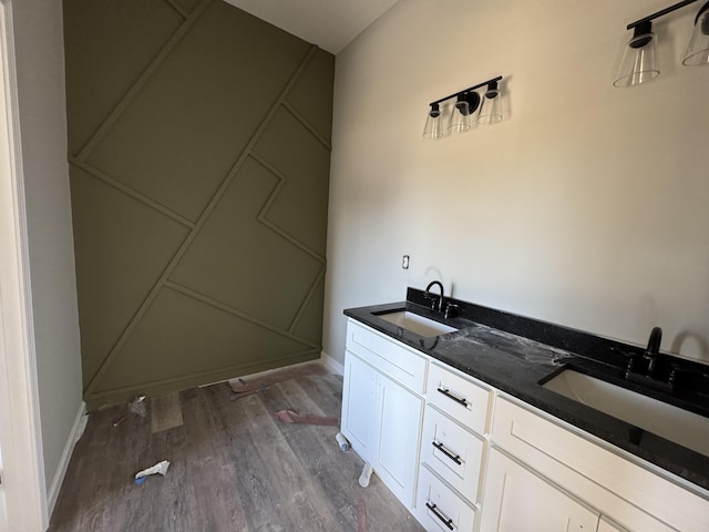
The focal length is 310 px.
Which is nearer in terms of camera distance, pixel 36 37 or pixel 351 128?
pixel 36 37

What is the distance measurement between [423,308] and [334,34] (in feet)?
7.93

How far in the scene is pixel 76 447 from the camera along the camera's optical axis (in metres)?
1.91

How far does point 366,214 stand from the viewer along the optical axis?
2.64 metres

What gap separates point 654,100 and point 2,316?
266 centimetres

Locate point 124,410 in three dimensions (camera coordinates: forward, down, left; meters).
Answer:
(2.27, 1.05, 1.67)

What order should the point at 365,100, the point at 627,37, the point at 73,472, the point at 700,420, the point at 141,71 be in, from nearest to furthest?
the point at 700,420
the point at 627,37
the point at 73,472
the point at 141,71
the point at 365,100

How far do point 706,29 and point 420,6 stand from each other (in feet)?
5.29

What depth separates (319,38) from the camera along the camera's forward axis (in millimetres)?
2711

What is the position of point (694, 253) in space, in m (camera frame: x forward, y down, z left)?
(1.12, -0.05, -1.22)

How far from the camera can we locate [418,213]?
7.14 ft

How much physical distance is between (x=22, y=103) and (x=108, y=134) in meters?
0.85

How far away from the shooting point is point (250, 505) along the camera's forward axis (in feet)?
5.18

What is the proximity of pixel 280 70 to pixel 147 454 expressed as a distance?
9.76 ft

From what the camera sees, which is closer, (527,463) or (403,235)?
(527,463)

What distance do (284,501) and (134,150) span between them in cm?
240

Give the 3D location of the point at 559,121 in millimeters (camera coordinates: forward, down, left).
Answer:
(1449, -672, -955)

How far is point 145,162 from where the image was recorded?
222 cm

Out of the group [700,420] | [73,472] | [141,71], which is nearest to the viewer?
[700,420]

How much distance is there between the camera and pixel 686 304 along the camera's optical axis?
115 centimetres

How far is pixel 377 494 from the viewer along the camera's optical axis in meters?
1.69

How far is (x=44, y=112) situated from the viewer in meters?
1.55

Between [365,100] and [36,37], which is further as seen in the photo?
[365,100]
